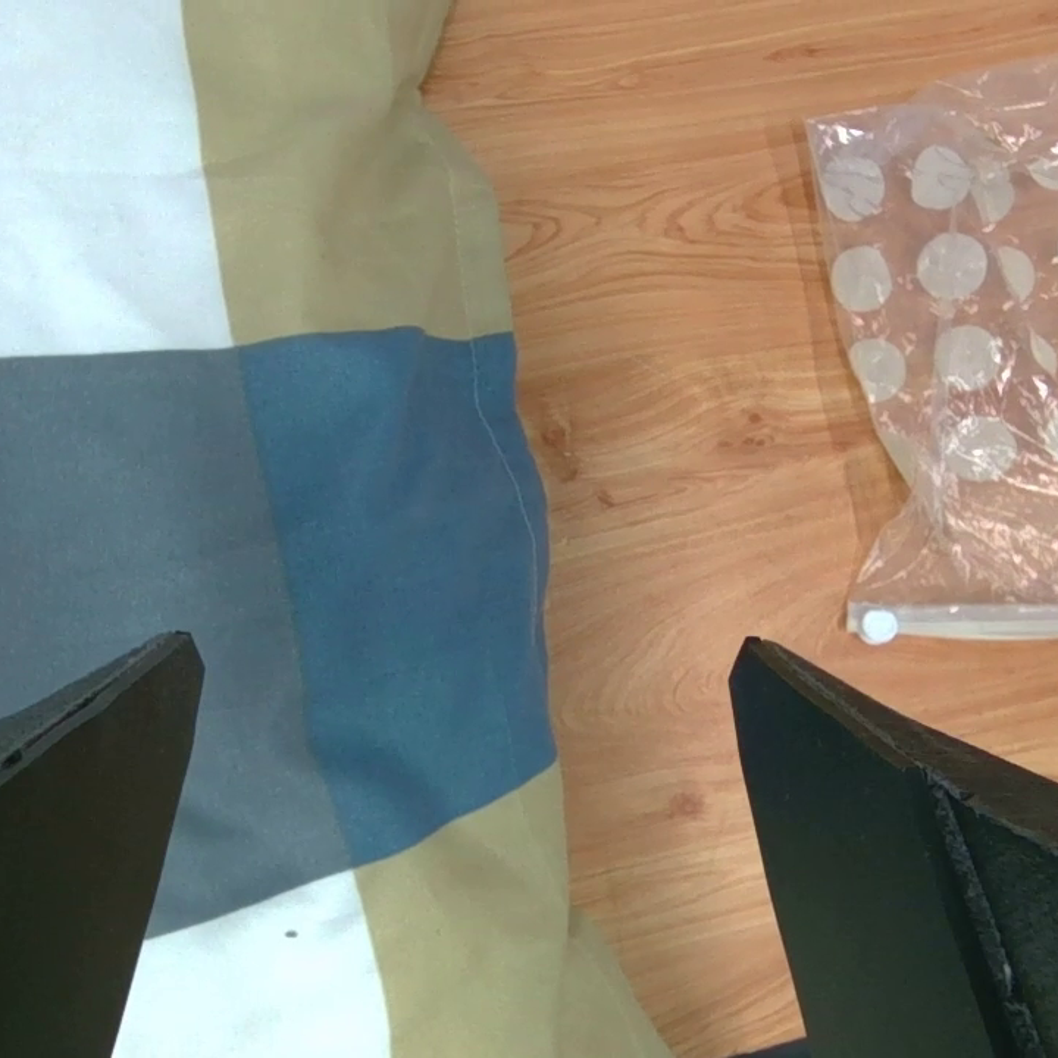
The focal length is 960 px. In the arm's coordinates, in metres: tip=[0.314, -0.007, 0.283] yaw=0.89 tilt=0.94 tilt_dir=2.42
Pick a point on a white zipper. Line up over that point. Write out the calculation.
White zipper: at (995, 619)
Spot straight below the gripper: (443, 627)
Offset right in the picture ≈ 0.258 m
Offset up in the picture ≈ 0.002 m
Picture right, in the arm's axes = (cos(yaw), sin(yaw)) = (cos(0.89), sin(0.89)) = (0.629, 0.777)
Picture up, in the arm's axes = (-sin(yaw), cos(yaw)) = (-0.777, 0.629)
Move = offset right * picture right + offset up * picture up = 0.258 * (0.629, 0.777) + 0.002 * (-0.777, 0.629) = (0.161, 0.202) m
Goal = tip + move = (0.314, -0.007) + (0.161, 0.202) = (0.475, 0.195) m
Distance to move = sqrt(0.161^2 + 0.202^2) = 0.258 m
Lined up before moving (within 0.02 m)? 0.258 >= 0.02, so no
